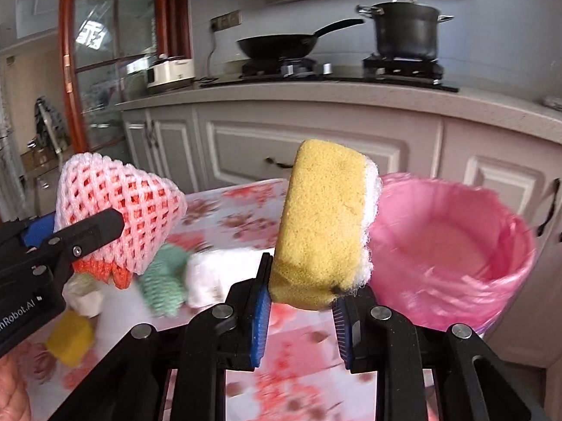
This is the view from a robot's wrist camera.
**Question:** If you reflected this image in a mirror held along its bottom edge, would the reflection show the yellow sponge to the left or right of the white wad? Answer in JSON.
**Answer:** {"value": "right"}

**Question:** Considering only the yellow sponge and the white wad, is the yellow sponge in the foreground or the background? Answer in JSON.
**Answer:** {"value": "the foreground"}

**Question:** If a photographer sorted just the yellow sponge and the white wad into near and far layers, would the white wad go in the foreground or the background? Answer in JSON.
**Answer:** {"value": "the background"}

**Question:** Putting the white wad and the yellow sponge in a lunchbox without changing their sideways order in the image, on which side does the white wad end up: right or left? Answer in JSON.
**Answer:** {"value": "left"}

